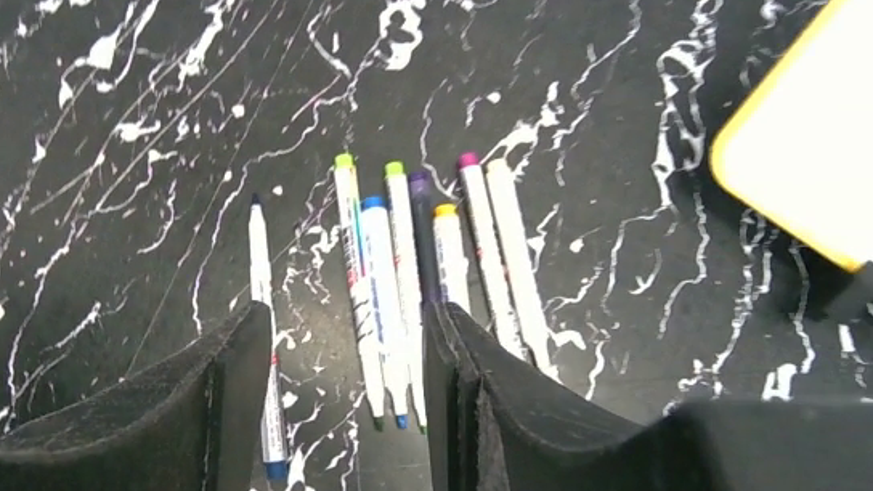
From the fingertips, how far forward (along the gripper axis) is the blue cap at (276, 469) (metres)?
0.021 m
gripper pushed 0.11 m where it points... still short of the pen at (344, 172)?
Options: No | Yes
Yes
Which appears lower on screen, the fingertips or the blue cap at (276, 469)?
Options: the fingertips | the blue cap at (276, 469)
the blue cap at (276, 469)
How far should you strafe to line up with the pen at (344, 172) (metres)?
0.007 m to the left
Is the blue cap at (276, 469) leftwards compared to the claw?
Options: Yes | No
Yes
